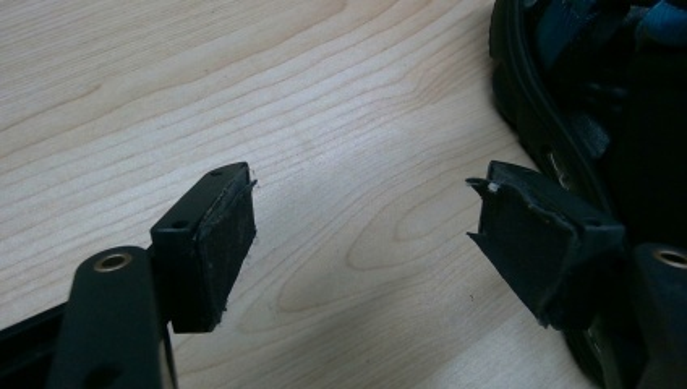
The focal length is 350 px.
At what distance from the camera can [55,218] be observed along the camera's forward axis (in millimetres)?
137

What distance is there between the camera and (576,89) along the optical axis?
13.5cm

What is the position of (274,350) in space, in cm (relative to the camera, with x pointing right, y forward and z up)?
(-2.4, 12.1, -5.4)

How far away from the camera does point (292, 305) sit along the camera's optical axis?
127 millimetres

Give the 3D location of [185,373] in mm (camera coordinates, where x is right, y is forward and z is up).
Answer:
(-53, 117, -60)

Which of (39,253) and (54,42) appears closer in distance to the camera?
(39,253)

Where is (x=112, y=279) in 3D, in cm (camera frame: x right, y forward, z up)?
(-4.2, 6.4, -1.6)

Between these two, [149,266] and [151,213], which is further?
[151,213]

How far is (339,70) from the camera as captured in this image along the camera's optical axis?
16.9 centimetres

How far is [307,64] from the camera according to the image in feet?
0.558

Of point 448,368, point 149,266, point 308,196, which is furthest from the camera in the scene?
point 308,196

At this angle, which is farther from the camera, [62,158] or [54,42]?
[54,42]

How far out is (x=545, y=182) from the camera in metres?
0.087

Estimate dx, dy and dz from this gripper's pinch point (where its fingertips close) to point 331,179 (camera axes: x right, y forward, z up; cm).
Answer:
(-1.0, 3.9, 0.2)

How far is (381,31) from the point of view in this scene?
18.0 cm

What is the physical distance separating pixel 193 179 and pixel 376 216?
77 mm

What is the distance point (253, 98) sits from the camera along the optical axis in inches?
6.36

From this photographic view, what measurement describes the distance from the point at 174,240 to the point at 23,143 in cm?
13.5

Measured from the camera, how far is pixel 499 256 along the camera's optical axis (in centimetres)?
9.4

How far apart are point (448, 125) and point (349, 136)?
45mm

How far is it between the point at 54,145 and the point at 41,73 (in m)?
0.042

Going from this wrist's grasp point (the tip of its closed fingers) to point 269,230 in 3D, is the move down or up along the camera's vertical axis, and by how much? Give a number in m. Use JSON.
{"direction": "down", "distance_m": 0.019}

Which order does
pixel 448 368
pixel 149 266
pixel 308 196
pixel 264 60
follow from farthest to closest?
pixel 264 60, pixel 308 196, pixel 448 368, pixel 149 266

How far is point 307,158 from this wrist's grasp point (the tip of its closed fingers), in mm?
49

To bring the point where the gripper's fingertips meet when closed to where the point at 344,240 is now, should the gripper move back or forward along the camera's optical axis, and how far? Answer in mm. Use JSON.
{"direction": "forward", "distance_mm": 29}

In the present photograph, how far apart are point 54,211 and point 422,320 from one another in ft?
0.487

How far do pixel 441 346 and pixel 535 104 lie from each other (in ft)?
0.330
